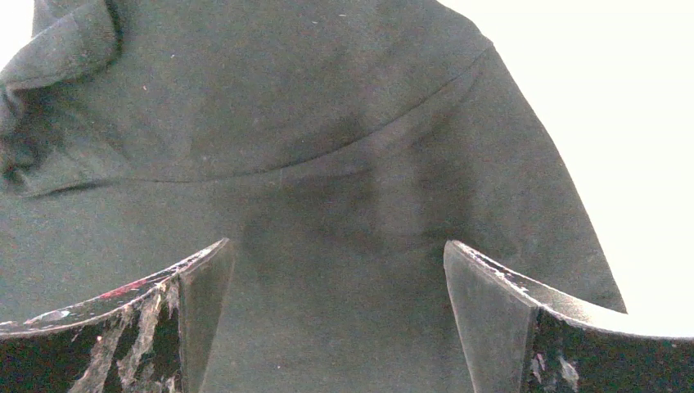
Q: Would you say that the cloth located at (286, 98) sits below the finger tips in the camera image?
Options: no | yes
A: no
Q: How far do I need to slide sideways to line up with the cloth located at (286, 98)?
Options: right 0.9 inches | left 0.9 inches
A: left 0.9 inches
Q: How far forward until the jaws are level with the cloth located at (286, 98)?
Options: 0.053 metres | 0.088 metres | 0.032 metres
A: 0.053 metres
